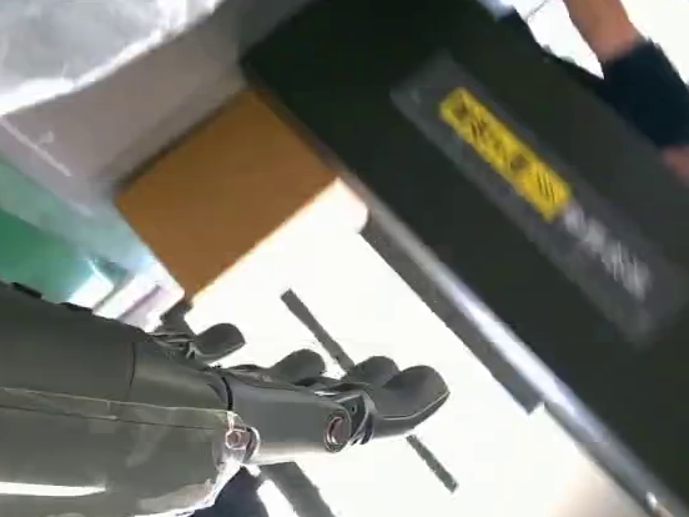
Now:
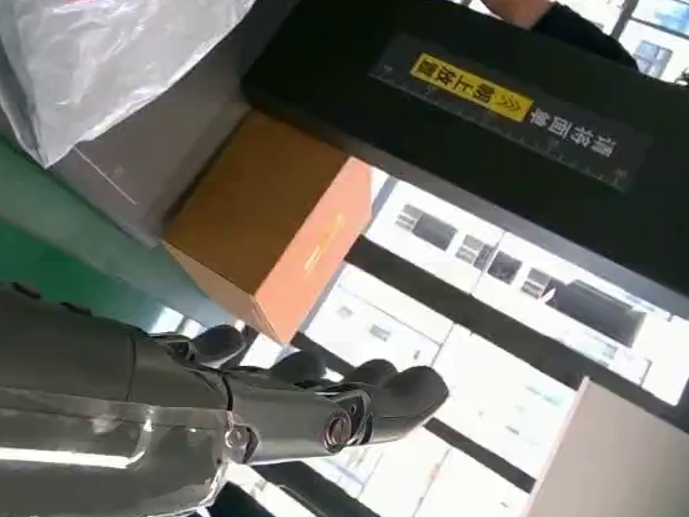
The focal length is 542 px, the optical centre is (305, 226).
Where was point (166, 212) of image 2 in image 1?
[116, 182]
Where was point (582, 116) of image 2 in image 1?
[620, 229]
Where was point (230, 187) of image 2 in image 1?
[199, 171]
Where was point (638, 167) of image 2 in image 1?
[665, 318]
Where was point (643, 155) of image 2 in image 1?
[675, 301]
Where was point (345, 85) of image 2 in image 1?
[357, 100]
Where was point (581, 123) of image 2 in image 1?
[617, 238]
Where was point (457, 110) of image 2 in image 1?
[478, 174]
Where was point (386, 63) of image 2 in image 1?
[415, 88]
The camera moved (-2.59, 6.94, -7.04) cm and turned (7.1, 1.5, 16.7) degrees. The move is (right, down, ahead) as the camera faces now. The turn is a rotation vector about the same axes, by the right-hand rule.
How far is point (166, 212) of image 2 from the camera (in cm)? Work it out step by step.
Same point in image 1: (116, 182)
Lens distortion: small
With the camera's turn undone = (116, 182) rotated by (-7.1, -1.5, -16.7) degrees = (104, 307)
Parallax in y = 307 − 212 = 95 px
Pixels from centre = 307 − 226 = 81 px
Depth = (focal length × move down − pixels from centre × move ahead) ÷ parallax = (542 × 6.94 − 81 × (-7.04)) ÷ 95 = (3761.48 − (-570.24)) ÷ 95 = 4331.72 ÷ 95 = 45.6 cm
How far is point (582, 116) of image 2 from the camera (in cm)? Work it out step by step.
Same point in image 1: (620, 229)
Lens distortion: small
With the camera's turn undone = (620, 229) rotated by (-7.1, -1.5, -16.7) degrees = (598, 207)
Parallax in y = 207 − 116 = 91 px
Pixels from centre = 207 − 226 = -19 px
Depth = (focal length × move down − pixels from centre × move ahead) ÷ parallax = (542 × 6.94 − (-19) × (-7.04)) ÷ 91 = (3761.48 − 133.76) ÷ 91 = 3627.72 ÷ 91 = 39.9 cm
